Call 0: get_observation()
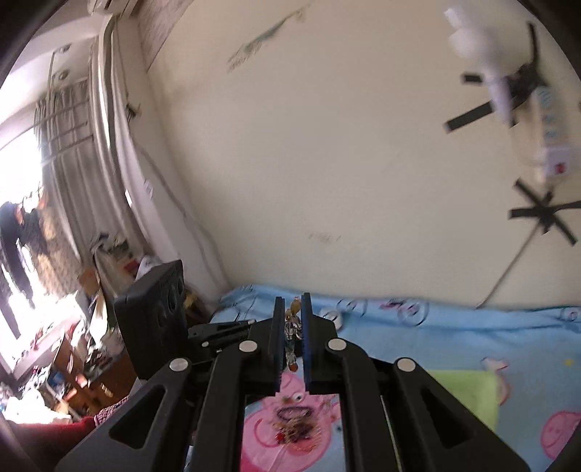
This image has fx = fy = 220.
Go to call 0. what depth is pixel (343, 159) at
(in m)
It's 0.403 meters away.

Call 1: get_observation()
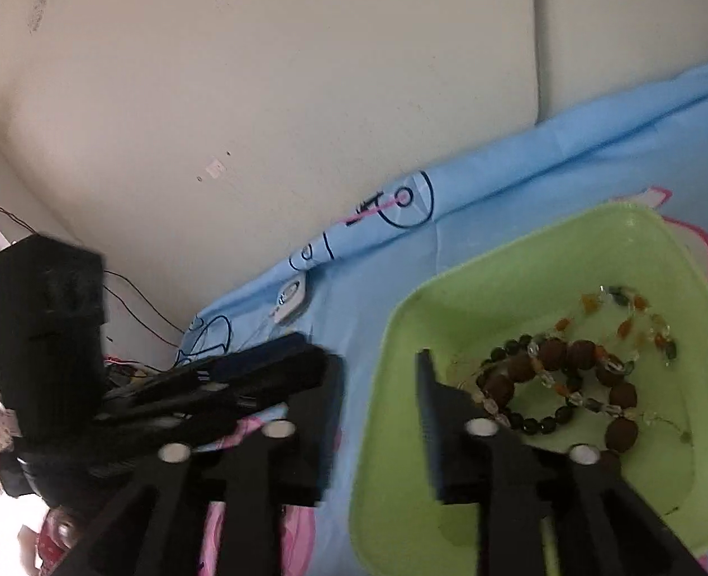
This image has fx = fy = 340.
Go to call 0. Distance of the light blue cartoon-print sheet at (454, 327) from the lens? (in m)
About 0.360 meters from the camera.

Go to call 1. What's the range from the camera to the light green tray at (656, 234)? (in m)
0.112 meters from the camera.

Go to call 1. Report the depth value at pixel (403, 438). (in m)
Pixel (403, 438) sits about 0.173 meters away.

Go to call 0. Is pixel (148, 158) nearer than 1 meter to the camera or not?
yes

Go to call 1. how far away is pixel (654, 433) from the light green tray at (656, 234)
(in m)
That's roughly 0.092 meters.

